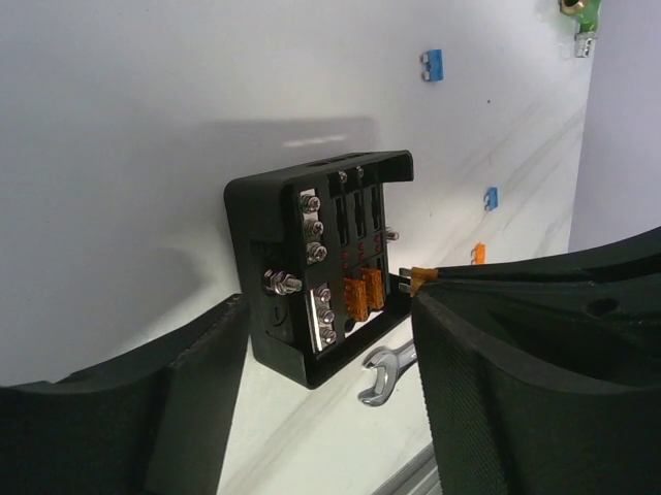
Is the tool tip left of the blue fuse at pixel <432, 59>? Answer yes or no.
yes
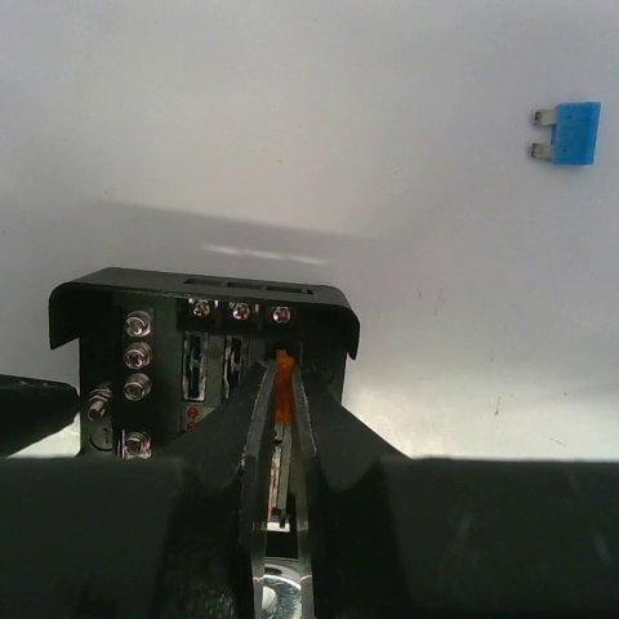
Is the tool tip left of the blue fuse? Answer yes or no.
yes
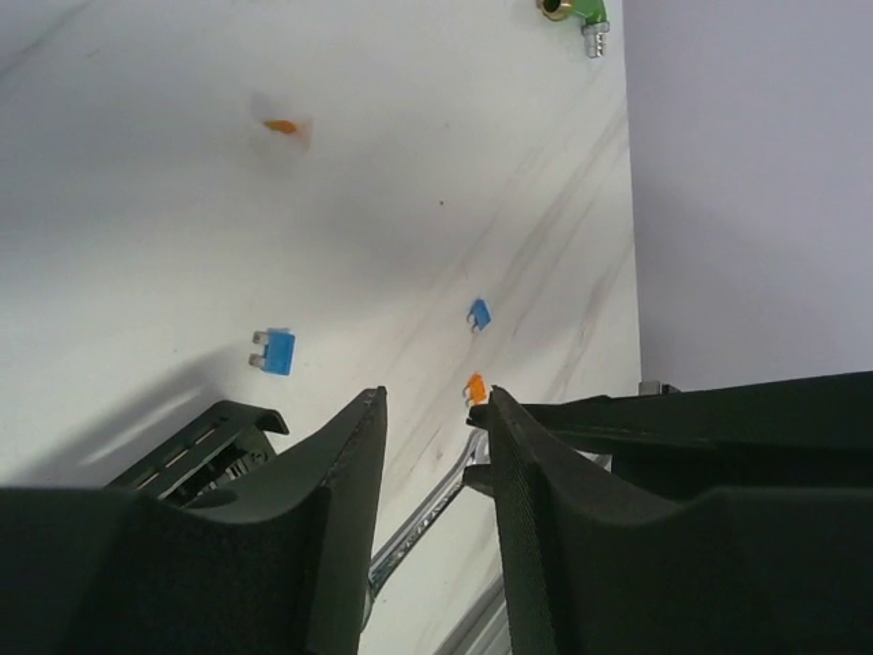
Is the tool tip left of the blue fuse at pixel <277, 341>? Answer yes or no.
no
